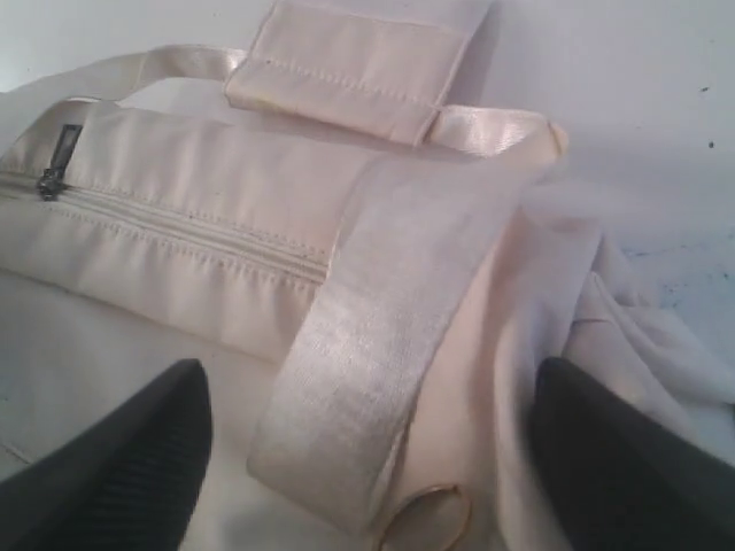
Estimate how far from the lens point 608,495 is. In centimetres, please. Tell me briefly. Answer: Seen from the camera, point 608,495 lies at a depth of 8.8 centimetres.
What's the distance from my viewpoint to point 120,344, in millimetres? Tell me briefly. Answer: From the viewpoint of this photo, point 120,344 is 219 millimetres away.
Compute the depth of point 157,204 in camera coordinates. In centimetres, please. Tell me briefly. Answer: Point 157,204 is at a depth of 22.0 centimetres.
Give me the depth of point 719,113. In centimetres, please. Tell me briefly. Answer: The range from the camera to point 719,113 is 21.8 centimetres.
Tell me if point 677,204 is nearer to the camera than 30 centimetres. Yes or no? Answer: yes
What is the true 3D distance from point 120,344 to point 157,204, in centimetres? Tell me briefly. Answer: From point 120,344 to point 157,204 it is 5.6 centimetres.
